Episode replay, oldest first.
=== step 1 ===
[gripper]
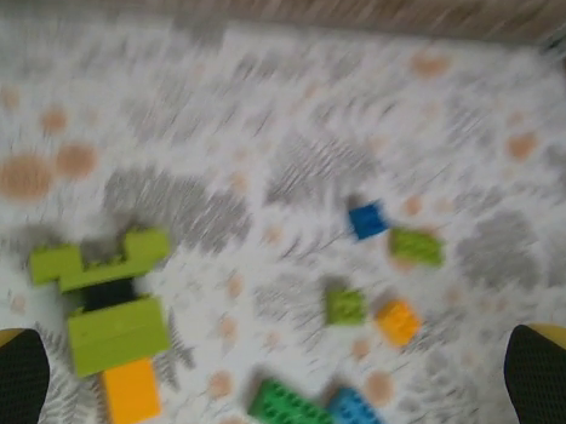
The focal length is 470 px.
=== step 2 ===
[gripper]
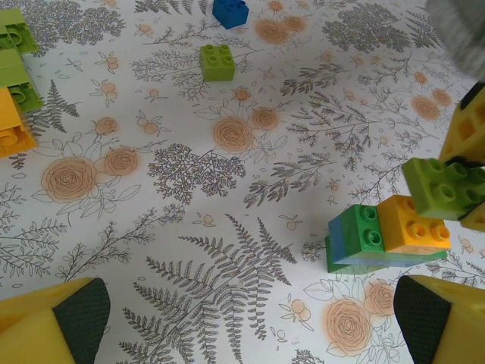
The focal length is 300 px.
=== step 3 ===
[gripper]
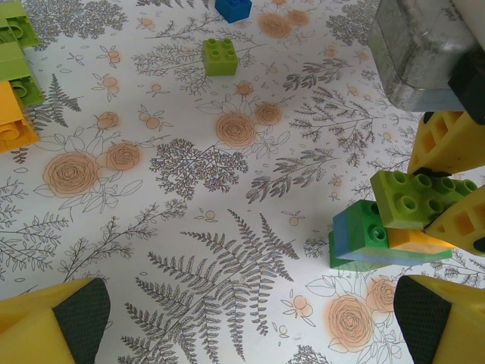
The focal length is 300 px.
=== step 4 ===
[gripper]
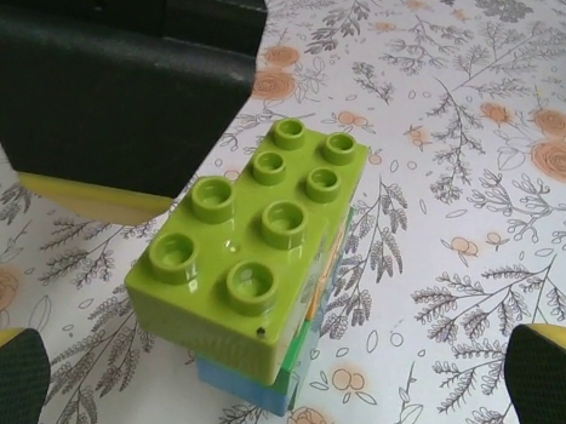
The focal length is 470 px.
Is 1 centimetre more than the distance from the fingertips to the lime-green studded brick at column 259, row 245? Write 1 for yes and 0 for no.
0
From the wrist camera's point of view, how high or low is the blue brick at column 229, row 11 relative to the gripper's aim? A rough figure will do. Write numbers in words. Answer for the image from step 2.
Ten centimetres up
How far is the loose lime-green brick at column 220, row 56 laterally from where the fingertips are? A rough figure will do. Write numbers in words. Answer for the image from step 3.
Three centimetres to the left
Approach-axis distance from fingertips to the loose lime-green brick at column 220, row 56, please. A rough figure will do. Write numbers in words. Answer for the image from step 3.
Twenty-six centimetres
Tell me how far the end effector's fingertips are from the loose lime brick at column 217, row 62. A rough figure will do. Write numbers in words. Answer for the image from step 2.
Twenty-six centimetres
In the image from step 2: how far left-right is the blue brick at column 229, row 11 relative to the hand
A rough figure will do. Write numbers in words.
Two centimetres to the left
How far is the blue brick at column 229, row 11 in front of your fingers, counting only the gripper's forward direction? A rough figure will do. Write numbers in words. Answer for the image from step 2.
Thirty-three centimetres
